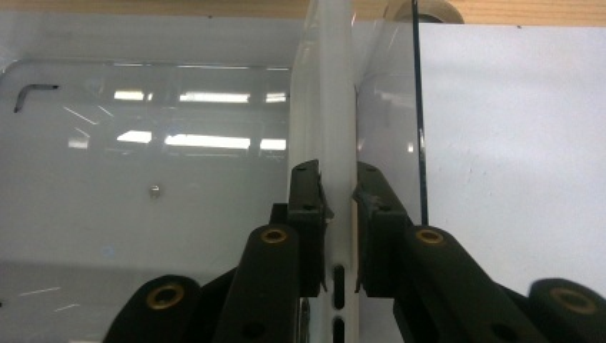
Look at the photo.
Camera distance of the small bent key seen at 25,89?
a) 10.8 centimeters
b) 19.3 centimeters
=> b
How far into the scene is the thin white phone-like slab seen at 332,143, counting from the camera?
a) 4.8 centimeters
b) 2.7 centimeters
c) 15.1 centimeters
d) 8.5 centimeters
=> d
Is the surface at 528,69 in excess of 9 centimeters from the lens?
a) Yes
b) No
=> a
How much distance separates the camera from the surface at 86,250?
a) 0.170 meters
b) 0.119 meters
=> a
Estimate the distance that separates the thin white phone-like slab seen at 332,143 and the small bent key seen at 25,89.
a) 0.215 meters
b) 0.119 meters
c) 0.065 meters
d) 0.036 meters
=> a
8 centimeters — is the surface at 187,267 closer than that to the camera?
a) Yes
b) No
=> b
